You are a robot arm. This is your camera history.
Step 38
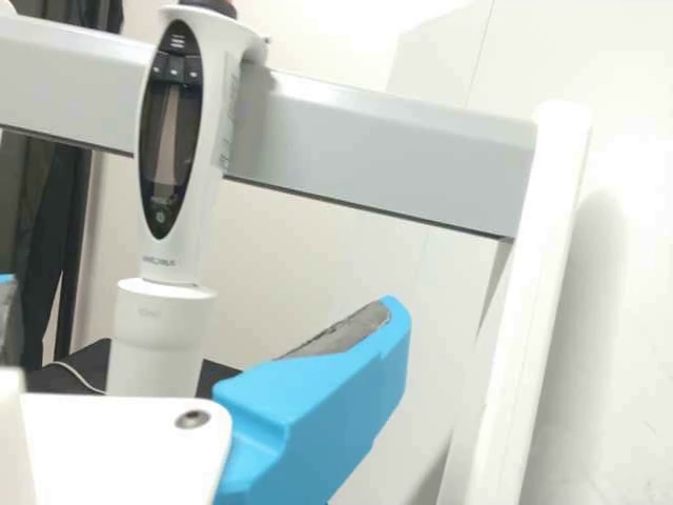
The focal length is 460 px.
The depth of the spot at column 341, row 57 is 93 cm.
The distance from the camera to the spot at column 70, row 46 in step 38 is 21 cm.
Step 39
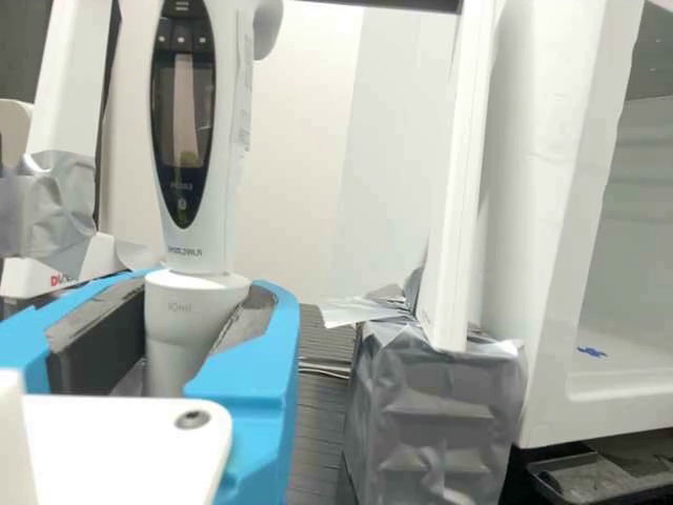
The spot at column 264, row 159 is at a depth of 108 cm.
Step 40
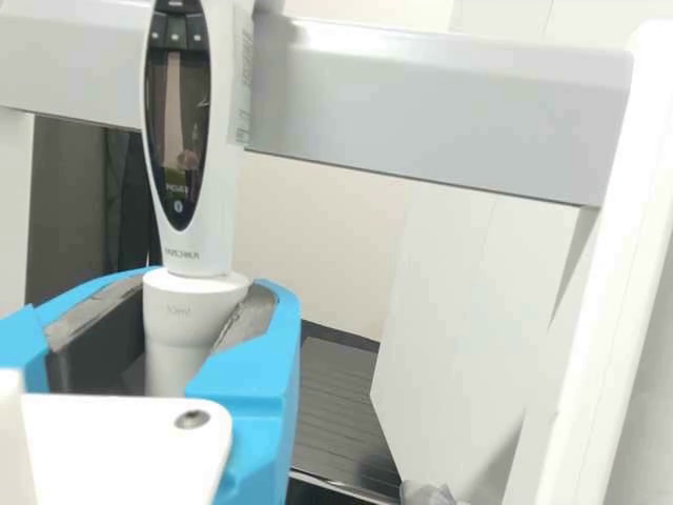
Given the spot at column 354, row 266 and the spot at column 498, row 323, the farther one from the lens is the spot at column 354, row 266.
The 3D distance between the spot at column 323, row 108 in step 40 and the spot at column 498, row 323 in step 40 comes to 18 cm.
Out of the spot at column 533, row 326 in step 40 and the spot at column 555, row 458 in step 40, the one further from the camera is the spot at column 533, row 326 in step 40.
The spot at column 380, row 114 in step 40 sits 16 cm from the camera.
